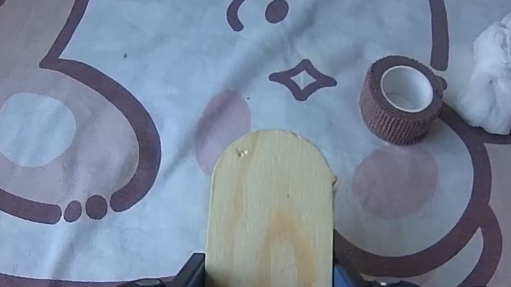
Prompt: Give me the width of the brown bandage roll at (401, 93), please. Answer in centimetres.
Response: 4

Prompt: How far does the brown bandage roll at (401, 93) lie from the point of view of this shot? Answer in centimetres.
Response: 23

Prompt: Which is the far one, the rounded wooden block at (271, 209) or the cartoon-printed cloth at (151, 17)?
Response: cartoon-printed cloth

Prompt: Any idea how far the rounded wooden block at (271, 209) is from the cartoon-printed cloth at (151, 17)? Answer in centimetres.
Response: 18

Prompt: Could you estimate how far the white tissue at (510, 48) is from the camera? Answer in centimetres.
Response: 22

